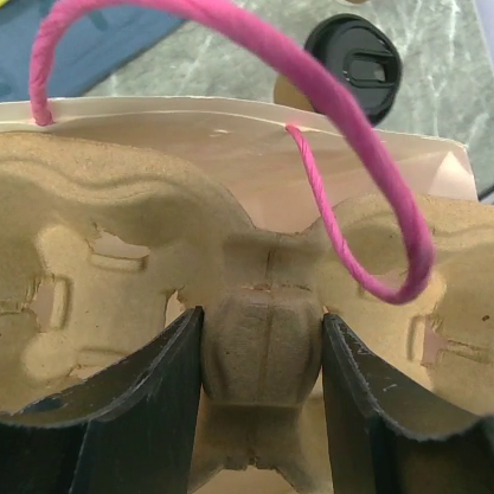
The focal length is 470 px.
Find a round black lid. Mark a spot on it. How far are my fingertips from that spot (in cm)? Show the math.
Where the fingertips would meet: at (265, 323), depth ≈ 14.9 cm
Round black lid: at (345, 43), depth ≈ 34.7 cm
Forward = object depth - fingertip depth = 34.7 - 14.9 = 19.8 cm
Right of the fingertips ≈ 5.2 cm
Down from the fingertips ≈ -18.7 cm
Total distance = √(forward² + right² + down²) = √(19.8² + 5.2² + (-18.7)²) = 27.7 cm
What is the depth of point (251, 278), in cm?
13.7
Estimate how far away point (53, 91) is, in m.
0.346
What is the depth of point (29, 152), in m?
0.125
